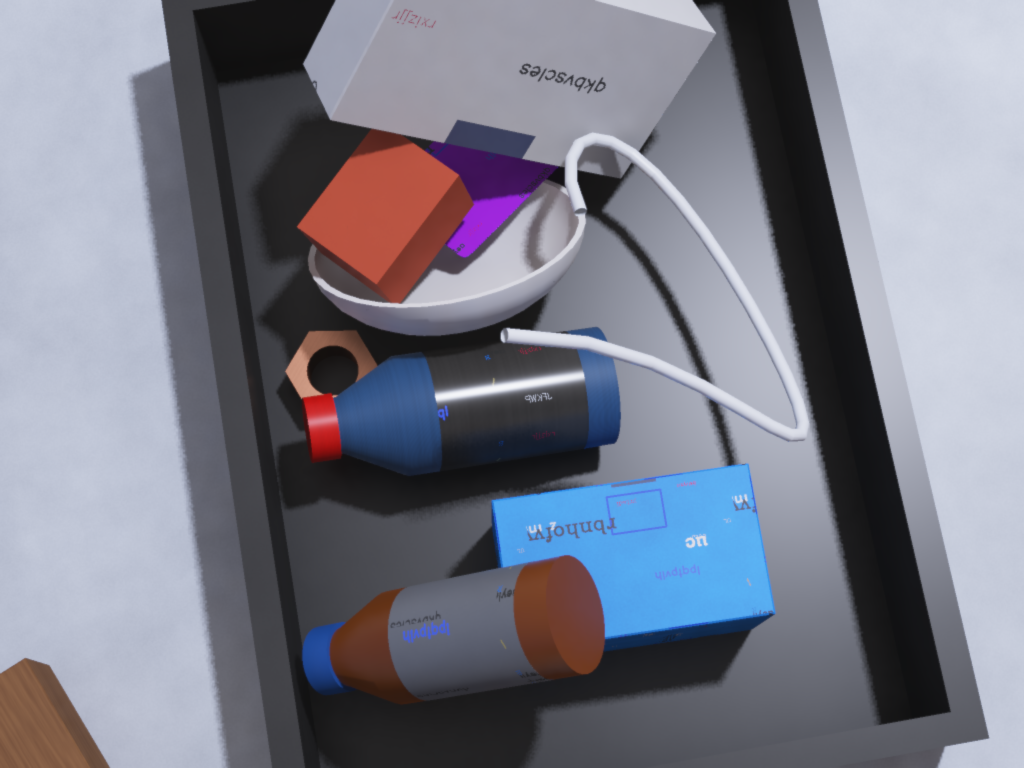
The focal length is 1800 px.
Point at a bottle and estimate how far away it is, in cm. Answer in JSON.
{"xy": [464, 635], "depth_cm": 72.5}
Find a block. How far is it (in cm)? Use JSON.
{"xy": [387, 213], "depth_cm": 79.3}
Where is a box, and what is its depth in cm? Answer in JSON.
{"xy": [652, 551], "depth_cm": 77.7}
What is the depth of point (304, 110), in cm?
89.9
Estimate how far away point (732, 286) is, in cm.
81.5
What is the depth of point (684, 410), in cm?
86.6
